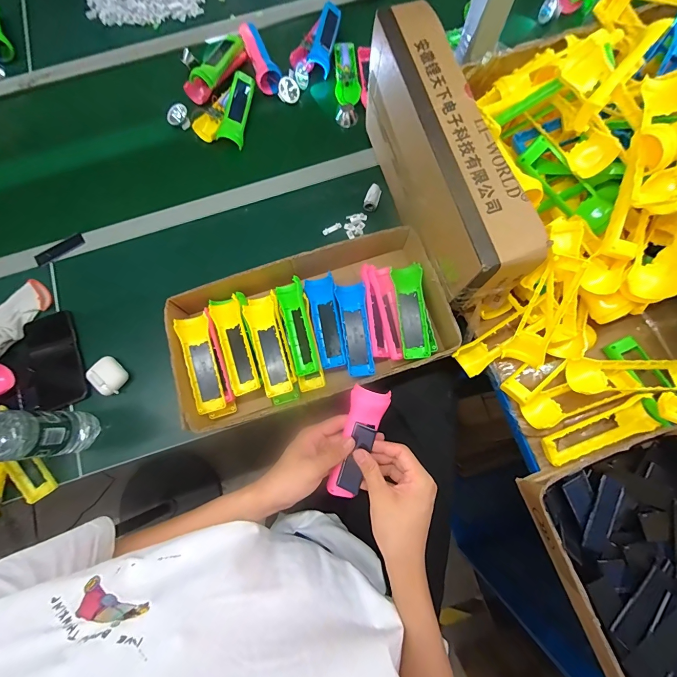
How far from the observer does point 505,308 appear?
522 millimetres

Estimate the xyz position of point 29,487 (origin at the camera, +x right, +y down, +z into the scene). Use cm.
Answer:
(-50.5, 24.4, 53.5)

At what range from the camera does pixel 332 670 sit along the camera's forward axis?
0.254 m

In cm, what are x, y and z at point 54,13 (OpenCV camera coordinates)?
(-72.1, -82.5, 82.8)

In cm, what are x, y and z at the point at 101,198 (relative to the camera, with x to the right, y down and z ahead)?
(-57.6, -34.0, 79.4)

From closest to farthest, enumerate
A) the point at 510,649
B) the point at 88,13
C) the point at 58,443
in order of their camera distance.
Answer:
the point at 58,443 → the point at 88,13 → the point at 510,649

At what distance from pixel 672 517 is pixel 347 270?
1.850 feet

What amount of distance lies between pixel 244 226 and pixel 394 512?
0.570 metres

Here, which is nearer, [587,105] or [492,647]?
[587,105]

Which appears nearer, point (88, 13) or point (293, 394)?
point (293, 394)

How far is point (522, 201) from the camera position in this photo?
0.389 meters

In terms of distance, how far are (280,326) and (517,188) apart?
375 mm

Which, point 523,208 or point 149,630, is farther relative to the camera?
point 523,208

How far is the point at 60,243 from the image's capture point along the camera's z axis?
2.087 feet

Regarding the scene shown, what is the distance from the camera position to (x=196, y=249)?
643mm

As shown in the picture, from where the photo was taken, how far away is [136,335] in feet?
2.000

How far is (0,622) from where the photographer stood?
0.205 m

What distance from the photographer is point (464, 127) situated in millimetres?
414

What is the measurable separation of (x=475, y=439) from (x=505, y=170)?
0.873m

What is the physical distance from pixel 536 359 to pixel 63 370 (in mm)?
788

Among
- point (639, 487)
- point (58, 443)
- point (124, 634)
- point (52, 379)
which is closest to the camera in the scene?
point (124, 634)

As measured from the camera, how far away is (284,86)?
0.694 m

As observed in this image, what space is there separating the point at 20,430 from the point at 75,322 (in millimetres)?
232
